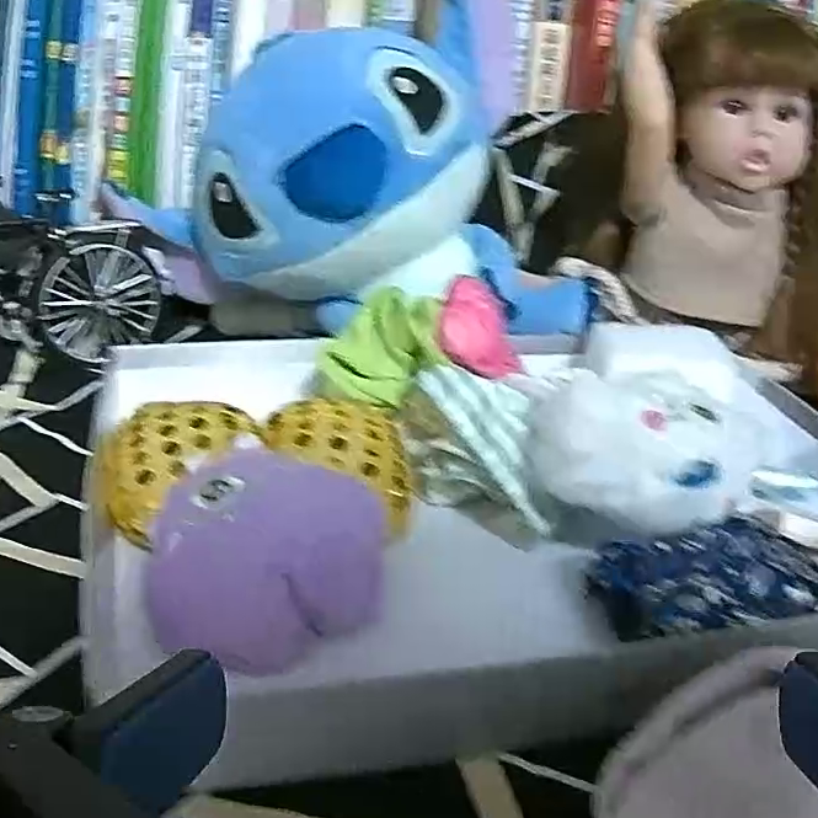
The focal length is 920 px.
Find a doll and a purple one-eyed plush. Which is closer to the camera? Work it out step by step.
Doll: pixel (730, 187), depth ≈ 47.0 cm
Purple one-eyed plush: pixel (265, 543), depth ≈ 26.3 cm
Compare the depths: 26.3 < 47.0
Closer: purple one-eyed plush
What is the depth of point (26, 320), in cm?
42.0
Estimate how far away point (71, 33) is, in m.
0.411
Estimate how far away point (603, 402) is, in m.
0.296
